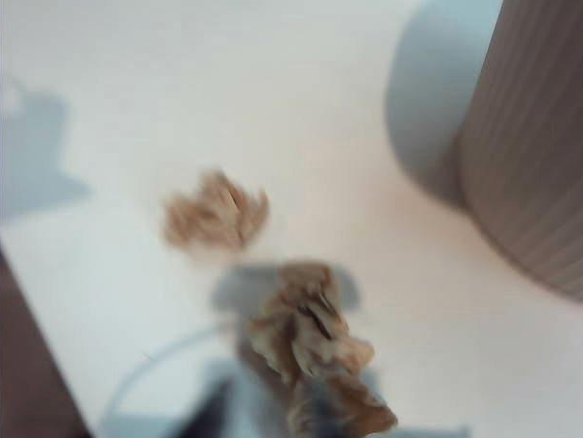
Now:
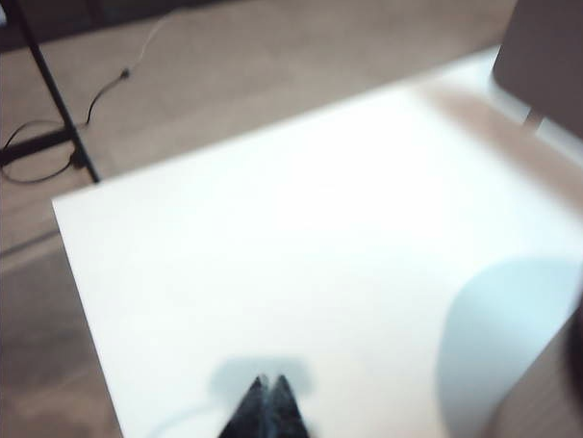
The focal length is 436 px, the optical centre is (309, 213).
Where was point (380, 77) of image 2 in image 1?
out of view
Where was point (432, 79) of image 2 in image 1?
out of view
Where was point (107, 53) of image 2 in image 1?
out of view
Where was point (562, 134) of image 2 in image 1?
out of view
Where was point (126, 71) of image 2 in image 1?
out of view
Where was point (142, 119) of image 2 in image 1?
out of view
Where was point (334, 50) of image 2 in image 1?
out of view
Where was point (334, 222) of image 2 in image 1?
out of view
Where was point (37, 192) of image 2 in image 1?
out of view
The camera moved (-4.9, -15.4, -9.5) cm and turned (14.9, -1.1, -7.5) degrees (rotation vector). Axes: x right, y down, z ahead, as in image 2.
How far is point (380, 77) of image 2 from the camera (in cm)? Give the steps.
In image 1: out of view, so can't triangulate
Depth ≈ 204.0 cm
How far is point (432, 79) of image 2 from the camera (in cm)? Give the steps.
In image 1: out of view, so can't triangulate
Depth ≈ 79.3 cm
